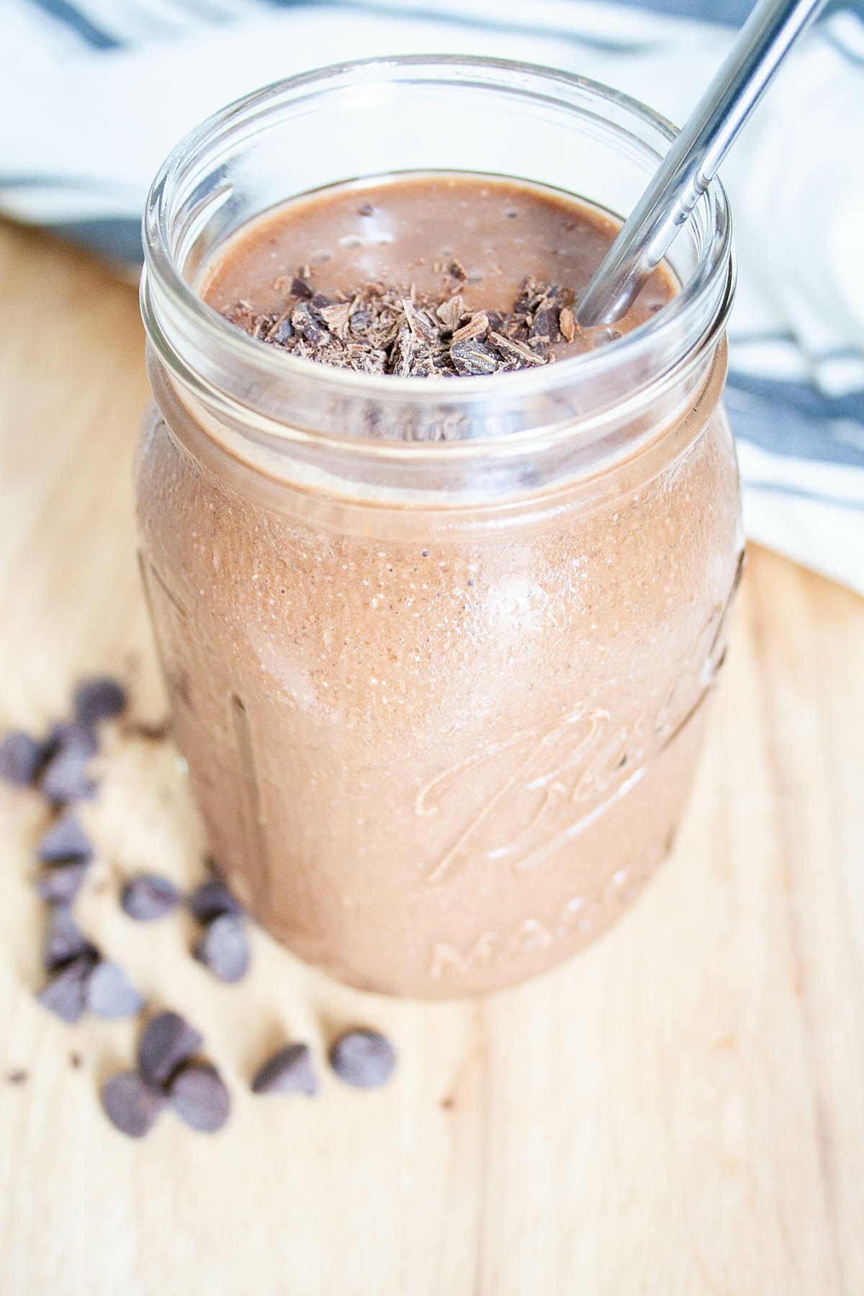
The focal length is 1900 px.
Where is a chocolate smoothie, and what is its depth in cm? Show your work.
Pixel: (435, 634)
Opposite edges: (423, 181), (448, 991)
Apparent size = √((448 - 423)² + (991 - 181)²) = 810 px
Physical size ≈ 11.5 cm
Depth = focal length × physical size / apparent size = 1900 × 11.5 / 810 = 27.0 cm
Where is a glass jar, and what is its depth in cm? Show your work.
Pixel: (434, 556)
Opposite edges: (415, 64), (453, 991)
Apparent size = √((453 - 415)² + (991 - 64)²) = 928 px
Physical size ≈ 12.9 cm
Depth = focal length × physical size / apparent size = 1900 × 12.9 / 928 = 26.4 cm
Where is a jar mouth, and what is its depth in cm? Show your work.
Pixel: (426, 397)
Opposite edges: (142, 278), (732, 278)
Apparent size = 732 - 142 = 590 px
Physical size ≈ 7.6 cm
Depth = focal length × physical size / apparent size = 1900 × 7.6 / 590 = 24.5 cm
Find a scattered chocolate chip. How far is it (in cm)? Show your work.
Pixel: (166, 1046)
Opposite edges: (147, 1080), (181, 1017)
Apparent size = √((181 - 147)² + (1080 - 1017)²) = 72 px
Physical size ≈ 1.2 cm
Depth = focal length × physical size / apparent size = 1900 × 1.2 / 72 = 31.7 cm
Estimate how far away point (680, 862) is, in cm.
34.0
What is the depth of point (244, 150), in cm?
28.0
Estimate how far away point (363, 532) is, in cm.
24.7
